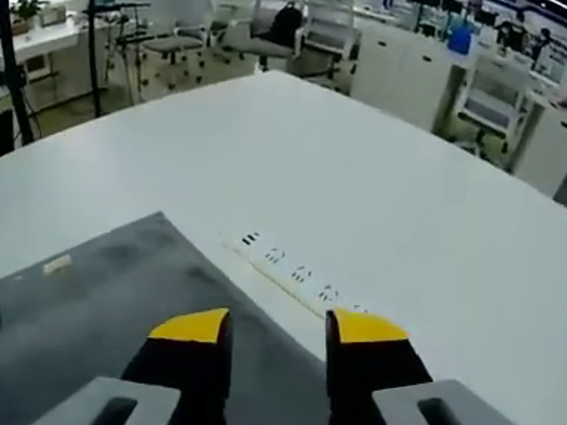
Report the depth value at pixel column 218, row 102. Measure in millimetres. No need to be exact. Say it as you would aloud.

Seven hundred twenty-four millimetres

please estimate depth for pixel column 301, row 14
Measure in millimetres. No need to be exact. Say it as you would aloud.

Two thousand two hundred eighteen millimetres

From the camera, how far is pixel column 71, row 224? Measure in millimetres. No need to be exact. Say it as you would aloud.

Three hundred seventy-two millimetres

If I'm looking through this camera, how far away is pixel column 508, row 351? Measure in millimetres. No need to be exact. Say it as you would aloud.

Three hundred millimetres

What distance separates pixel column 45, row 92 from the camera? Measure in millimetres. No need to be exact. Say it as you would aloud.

Two thousand three hundred thirty-one millimetres

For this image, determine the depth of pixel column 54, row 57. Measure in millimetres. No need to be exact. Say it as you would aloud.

One thousand nine hundred nineteen millimetres

